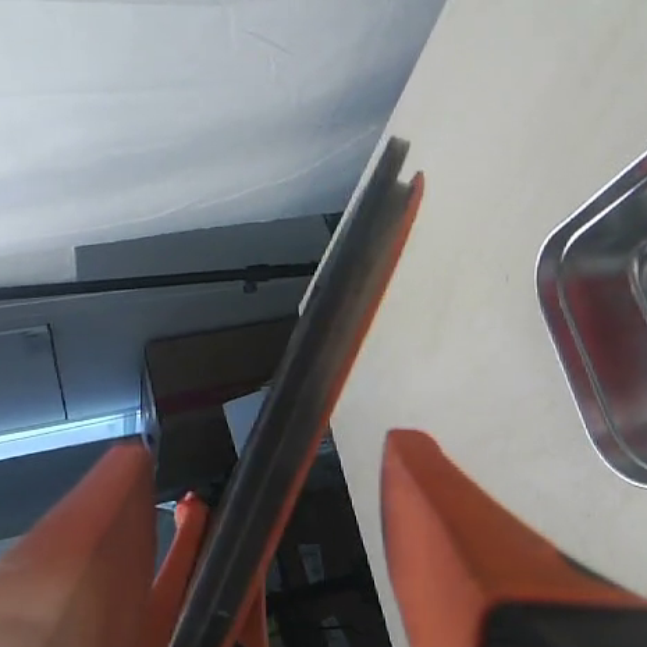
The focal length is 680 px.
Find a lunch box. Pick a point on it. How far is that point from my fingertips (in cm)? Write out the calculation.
Where the fingertips would meet: pixel (272, 498), depth ≈ 12.0 cm
Lunch box: pixel (600, 334), depth ≈ 40.6 cm
Ahead = object depth - fingertip depth = 40.6 - 12.0 = 28.6 cm
Right of the fingertips ≈ 19.6 cm
Down from the fingertips ≈ -1.7 cm
Distance = sqrt(ahead^2 + right^2 + down^2) = sqrt(28.6^2 + 19.6^2 + (-1.7)^2) = 34.7 cm
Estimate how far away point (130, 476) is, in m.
0.101
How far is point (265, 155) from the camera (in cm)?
79.9
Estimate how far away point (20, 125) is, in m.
0.660
